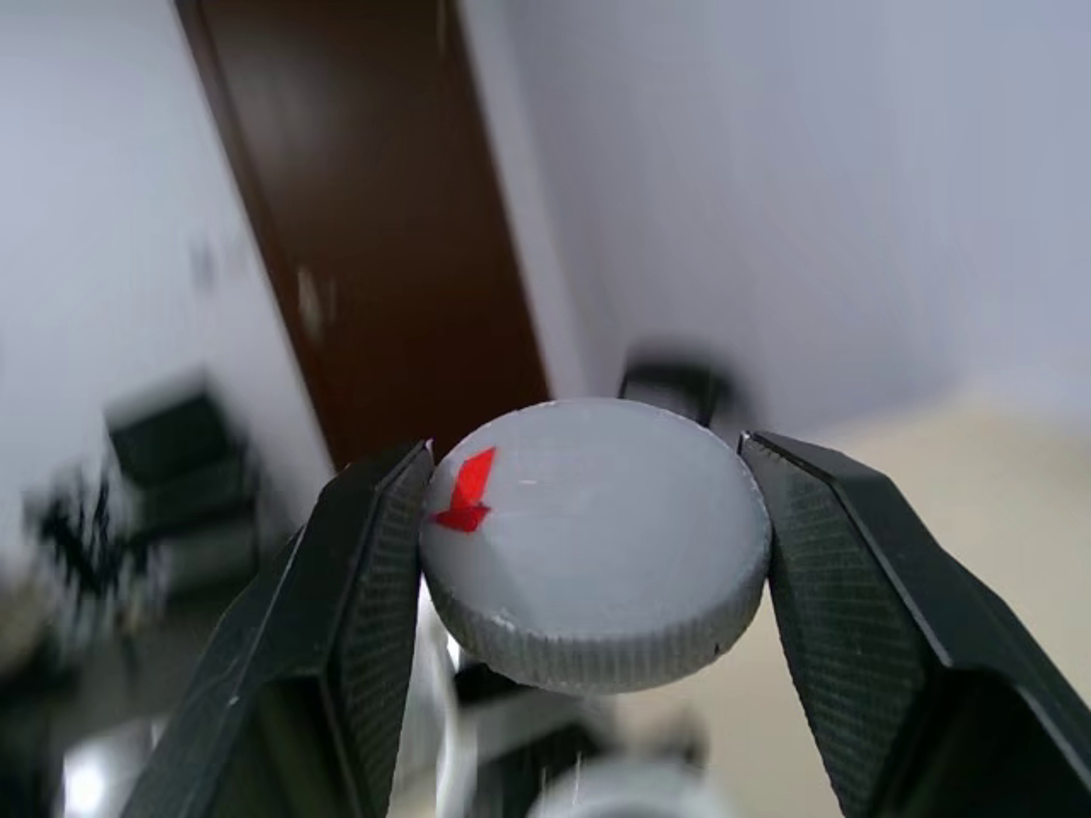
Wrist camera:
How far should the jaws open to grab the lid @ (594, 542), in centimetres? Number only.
4.5
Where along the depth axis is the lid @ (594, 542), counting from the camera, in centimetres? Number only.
8.7
